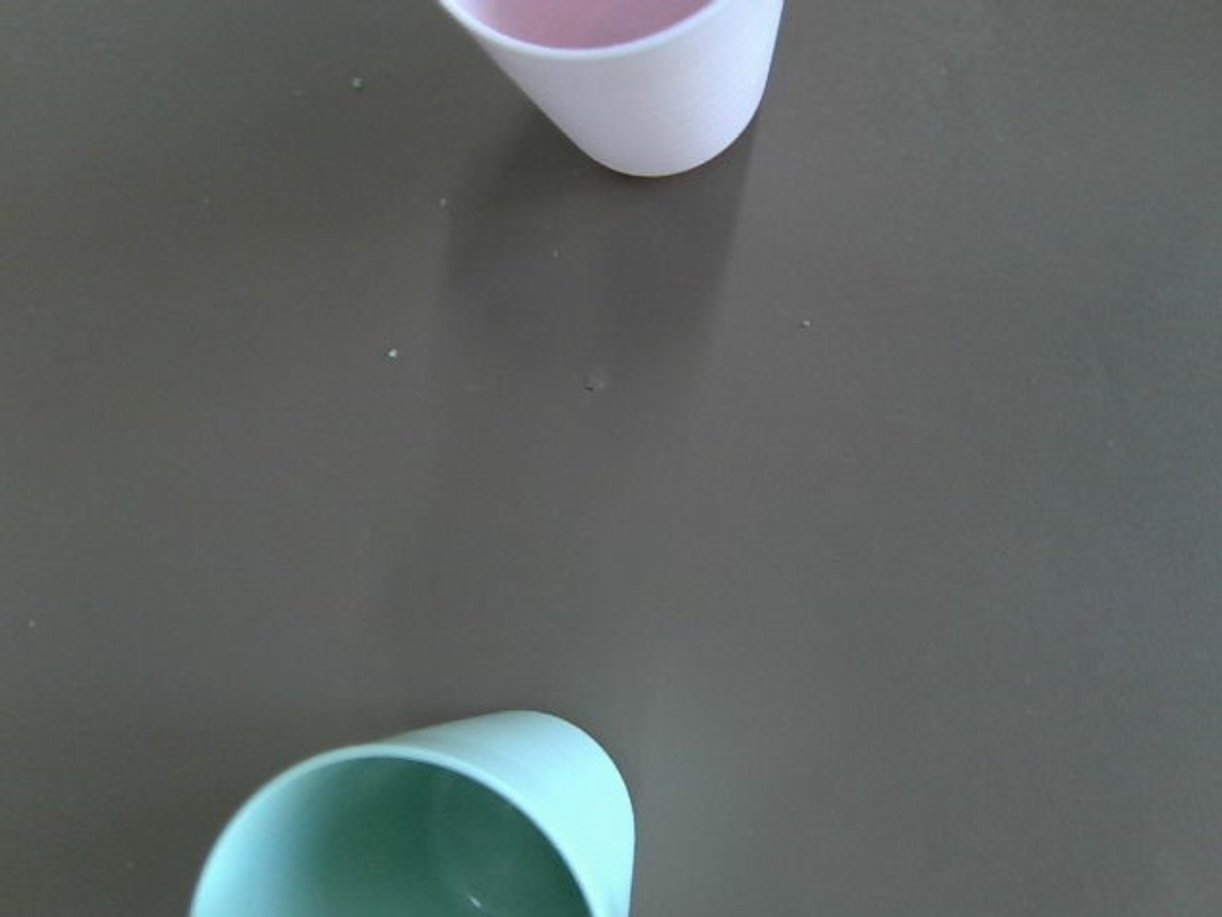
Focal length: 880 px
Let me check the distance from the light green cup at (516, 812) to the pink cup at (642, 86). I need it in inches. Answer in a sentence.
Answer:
From the light green cup at (516, 812) to the pink cup at (642, 86) it is 6.8 inches.
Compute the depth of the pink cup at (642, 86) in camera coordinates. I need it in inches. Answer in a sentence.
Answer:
The pink cup at (642, 86) lies at roughly 6.8 inches from the camera.
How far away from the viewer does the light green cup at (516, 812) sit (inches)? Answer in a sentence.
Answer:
The image puts the light green cup at (516, 812) at a depth of 8.8 inches.
